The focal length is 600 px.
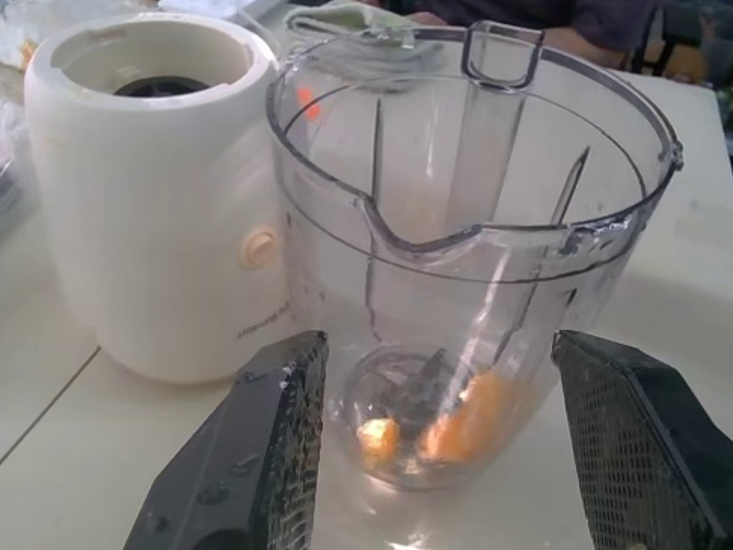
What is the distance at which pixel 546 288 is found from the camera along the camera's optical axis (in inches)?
6.38

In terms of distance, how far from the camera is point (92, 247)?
266mm

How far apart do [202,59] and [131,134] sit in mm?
78

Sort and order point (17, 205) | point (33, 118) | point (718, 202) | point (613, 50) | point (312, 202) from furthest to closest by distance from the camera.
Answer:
point (613, 50)
point (718, 202)
point (17, 205)
point (33, 118)
point (312, 202)

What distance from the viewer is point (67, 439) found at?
0.294m

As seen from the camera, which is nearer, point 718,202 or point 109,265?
point 109,265

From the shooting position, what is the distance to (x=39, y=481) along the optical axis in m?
0.278

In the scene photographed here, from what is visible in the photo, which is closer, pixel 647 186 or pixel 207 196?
pixel 647 186

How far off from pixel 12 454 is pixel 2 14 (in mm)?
408

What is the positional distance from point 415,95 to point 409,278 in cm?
11.8

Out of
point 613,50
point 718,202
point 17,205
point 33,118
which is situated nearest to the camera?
point 33,118

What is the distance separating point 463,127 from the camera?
0.254m

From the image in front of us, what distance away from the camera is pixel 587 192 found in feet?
0.735

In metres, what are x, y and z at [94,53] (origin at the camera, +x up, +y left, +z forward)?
(0.101, 0.124, 0.279)

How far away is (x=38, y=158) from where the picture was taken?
257mm

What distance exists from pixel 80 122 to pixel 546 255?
18.7 centimetres

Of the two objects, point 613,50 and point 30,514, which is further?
point 613,50

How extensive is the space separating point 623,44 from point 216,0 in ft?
1.950

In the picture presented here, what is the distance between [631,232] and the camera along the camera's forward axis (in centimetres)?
15.8

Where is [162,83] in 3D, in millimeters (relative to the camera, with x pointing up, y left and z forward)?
(91, 97, 290)

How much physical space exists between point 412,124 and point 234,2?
515mm

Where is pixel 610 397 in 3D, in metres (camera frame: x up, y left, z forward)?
(-0.017, -0.033, 0.079)

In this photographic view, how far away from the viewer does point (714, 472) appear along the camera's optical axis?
6.1 cm
